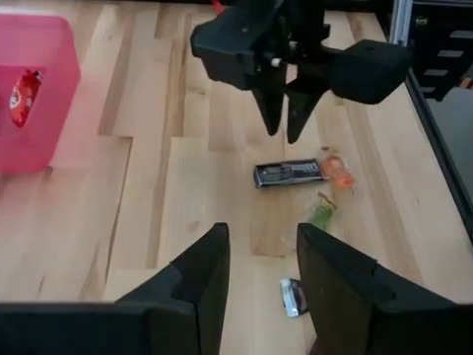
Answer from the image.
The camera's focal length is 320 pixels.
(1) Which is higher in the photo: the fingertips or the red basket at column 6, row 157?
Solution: The red basket at column 6, row 157.
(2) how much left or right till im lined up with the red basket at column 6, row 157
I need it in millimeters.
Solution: Left 235 millimeters.
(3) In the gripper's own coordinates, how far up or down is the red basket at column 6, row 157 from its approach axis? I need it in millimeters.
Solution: Down 29 millimeters.
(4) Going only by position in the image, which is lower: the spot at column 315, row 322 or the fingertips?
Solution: The spot at column 315, row 322.
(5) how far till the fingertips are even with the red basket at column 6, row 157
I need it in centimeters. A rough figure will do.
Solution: 20 centimeters.
